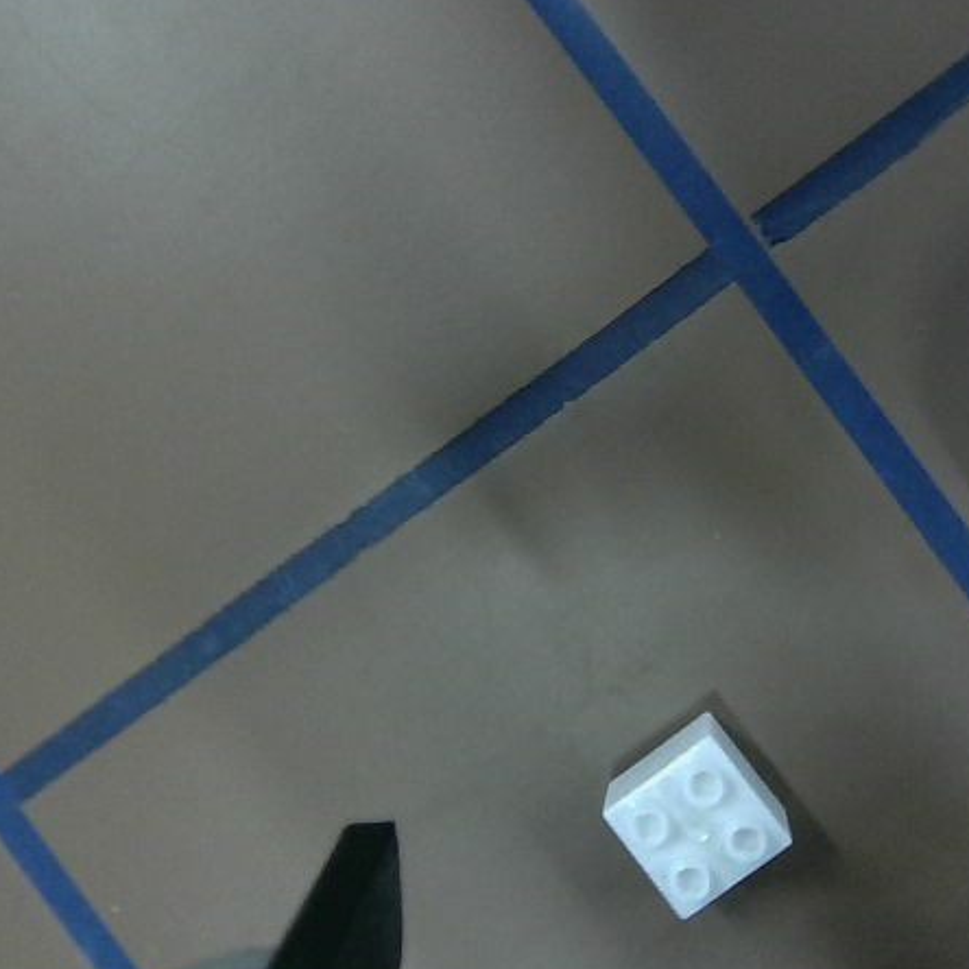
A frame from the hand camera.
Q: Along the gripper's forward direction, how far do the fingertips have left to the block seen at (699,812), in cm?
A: About 6.7 cm along the axis.
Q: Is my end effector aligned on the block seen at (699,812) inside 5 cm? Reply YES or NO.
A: YES
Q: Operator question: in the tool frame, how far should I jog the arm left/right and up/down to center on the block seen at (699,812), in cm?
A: Shift 0.5 cm right and 2.7 cm down.
